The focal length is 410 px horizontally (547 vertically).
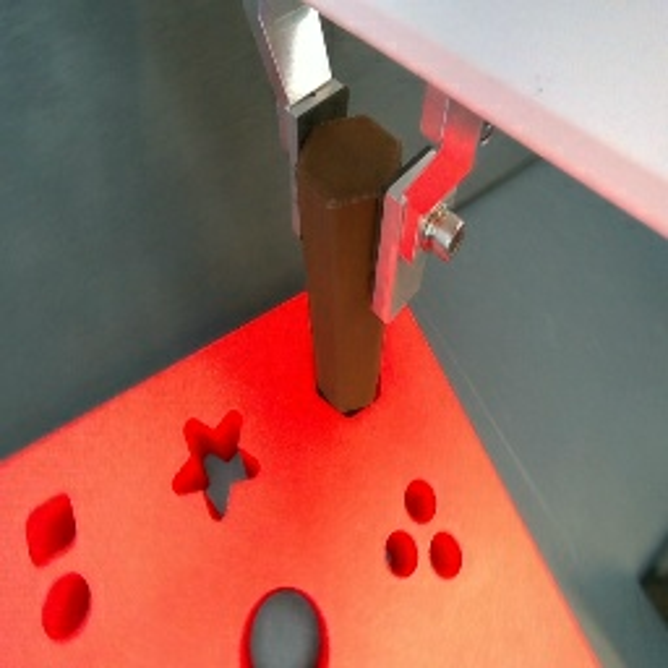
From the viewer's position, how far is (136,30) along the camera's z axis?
19.2cm

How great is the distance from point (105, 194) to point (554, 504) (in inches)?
11.00

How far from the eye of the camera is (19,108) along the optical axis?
0.589 ft

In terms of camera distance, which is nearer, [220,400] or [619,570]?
[220,400]

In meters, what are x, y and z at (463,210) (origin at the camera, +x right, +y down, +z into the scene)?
(0.105, -0.073, 0.311)

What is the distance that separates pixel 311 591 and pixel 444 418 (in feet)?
0.28

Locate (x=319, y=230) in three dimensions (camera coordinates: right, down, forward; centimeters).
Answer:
(-0.2, -2.4, 12.3)

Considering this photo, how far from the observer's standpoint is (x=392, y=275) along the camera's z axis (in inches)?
4.86

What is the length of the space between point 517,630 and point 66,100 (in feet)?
0.88

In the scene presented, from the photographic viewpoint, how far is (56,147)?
0.617ft

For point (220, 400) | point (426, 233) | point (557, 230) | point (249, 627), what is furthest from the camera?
point (557, 230)

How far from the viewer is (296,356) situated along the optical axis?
206mm

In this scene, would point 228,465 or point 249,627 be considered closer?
point 249,627

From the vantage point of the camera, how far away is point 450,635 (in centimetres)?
16.9

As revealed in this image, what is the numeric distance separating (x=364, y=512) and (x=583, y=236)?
0.827 feet

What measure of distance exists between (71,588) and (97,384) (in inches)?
3.07

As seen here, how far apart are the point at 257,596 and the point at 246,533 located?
1.9 centimetres

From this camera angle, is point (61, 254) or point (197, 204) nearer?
point (61, 254)

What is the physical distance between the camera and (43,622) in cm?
15.9

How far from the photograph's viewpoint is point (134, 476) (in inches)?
7.10

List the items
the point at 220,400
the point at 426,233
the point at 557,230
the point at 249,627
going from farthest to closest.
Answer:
the point at 557,230 > the point at 220,400 > the point at 249,627 > the point at 426,233

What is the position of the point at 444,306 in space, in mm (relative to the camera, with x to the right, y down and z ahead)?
(82, -16, 281)

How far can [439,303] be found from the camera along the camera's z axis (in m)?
0.28
